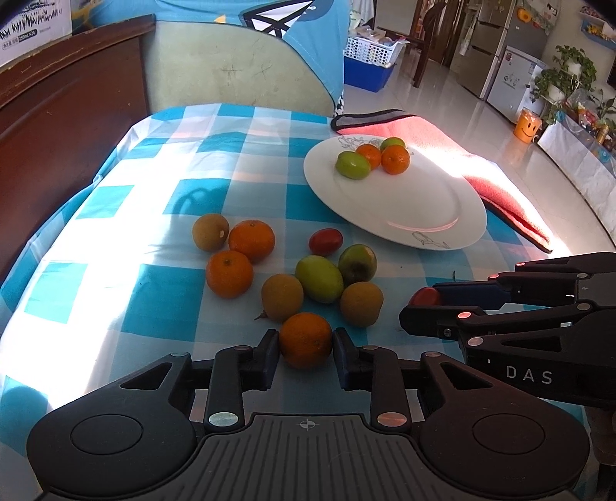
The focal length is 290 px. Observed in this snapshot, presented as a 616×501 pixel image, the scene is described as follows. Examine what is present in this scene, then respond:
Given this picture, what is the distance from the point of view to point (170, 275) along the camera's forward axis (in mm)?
195

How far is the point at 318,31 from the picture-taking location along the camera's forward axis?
306 mm

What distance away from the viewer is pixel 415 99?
161.2 centimetres

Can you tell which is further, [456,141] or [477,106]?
[477,106]

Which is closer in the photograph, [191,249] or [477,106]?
[191,249]

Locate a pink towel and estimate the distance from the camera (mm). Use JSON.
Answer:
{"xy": [454, 153], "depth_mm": 338}

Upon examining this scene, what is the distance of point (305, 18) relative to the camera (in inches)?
11.44

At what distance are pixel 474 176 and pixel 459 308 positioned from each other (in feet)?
0.84

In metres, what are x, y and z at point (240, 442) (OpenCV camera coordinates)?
(-0.015, 0.038, 0.053)

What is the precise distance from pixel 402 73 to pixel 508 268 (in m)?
2.68

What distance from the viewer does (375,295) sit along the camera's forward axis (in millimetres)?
180

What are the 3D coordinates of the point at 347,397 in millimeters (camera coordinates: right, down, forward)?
(23, 79, 159)

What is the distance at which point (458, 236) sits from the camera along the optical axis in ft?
0.79

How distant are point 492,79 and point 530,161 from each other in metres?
1.37

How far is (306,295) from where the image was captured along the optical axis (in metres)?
0.20

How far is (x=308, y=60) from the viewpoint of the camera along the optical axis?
341mm

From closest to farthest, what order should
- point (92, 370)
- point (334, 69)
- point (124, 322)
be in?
point (92, 370), point (124, 322), point (334, 69)

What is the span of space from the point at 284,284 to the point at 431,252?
0.14m

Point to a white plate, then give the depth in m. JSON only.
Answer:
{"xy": [423, 208], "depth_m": 0.274}
